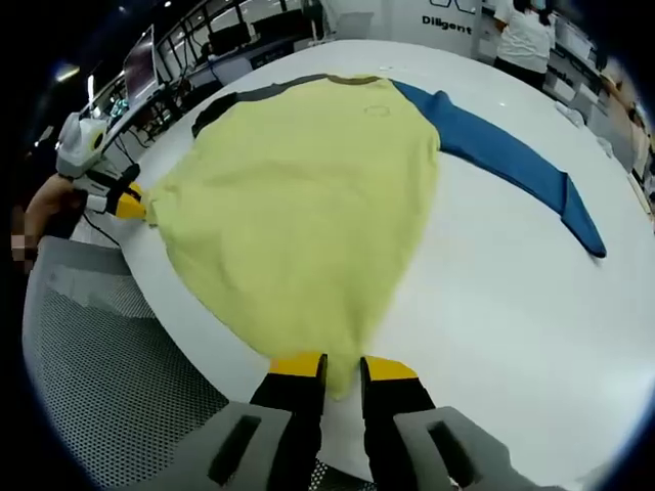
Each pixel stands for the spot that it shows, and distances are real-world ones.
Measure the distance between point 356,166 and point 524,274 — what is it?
17.6 cm

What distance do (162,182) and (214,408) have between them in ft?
1.040

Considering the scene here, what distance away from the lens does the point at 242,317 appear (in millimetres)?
137

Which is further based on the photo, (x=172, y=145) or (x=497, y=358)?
(x=172, y=145)

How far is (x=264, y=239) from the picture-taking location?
0.531ft

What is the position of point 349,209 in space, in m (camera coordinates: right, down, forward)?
(0.008, -0.037, 0.166)

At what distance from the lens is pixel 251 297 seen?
0.143 meters

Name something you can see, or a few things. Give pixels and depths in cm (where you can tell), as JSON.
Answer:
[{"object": "person", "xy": [527, 41]}, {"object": "blue sleeve", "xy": [512, 164], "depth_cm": 17.7}]

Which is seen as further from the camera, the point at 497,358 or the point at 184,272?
the point at 184,272

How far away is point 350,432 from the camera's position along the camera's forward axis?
0.324ft

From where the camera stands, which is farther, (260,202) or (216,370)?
(260,202)

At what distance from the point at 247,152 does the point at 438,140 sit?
0.219 metres

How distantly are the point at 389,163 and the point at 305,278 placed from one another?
0.129 meters

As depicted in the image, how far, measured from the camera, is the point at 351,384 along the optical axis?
0.372 feet

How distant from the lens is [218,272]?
6.09 inches

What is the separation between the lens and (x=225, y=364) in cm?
12.4

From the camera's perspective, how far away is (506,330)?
4.42 inches

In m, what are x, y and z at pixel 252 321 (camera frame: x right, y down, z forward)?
(-0.060, 0.045, 0.135)
